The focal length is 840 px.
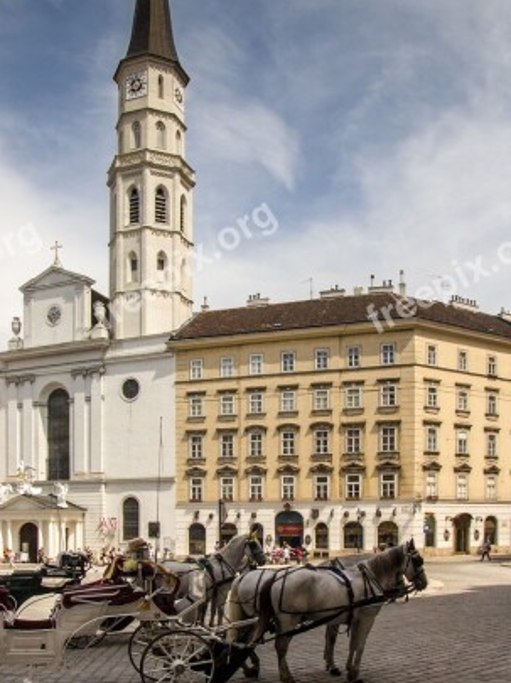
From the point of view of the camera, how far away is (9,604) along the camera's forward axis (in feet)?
30.5

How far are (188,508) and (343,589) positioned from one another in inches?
1580

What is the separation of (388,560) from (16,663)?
14.4ft

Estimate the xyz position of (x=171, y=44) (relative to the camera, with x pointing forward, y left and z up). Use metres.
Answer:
(58.96, 5.98, 21.04)

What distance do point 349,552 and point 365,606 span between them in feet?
118

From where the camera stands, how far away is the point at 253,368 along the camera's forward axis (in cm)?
4874

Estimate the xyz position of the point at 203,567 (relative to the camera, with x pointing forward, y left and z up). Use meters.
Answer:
(12.64, 0.79, -3.39)

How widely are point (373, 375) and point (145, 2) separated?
31955mm

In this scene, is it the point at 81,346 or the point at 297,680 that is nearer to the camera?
the point at 297,680

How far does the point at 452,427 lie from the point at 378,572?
37696 millimetres

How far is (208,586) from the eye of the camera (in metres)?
12.4

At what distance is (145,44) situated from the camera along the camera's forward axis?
57.4 m

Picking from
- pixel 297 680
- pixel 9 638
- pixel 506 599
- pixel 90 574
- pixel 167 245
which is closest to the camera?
pixel 9 638

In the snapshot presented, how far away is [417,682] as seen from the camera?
10611mm

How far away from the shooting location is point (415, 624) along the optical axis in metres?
16.3

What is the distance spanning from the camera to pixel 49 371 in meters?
55.2

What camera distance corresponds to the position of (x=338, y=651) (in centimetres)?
1311

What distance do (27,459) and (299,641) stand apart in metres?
44.0

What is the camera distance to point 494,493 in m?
48.1

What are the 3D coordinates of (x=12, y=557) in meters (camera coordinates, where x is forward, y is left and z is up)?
(48.58, 14.13, -12.55)

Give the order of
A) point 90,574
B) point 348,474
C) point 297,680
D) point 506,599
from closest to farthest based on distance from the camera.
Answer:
point 297,680
point 506,599
point 90,574
point 348,474

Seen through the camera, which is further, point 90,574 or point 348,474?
point 348,474

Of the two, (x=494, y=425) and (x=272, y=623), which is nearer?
(x=272, y=623)
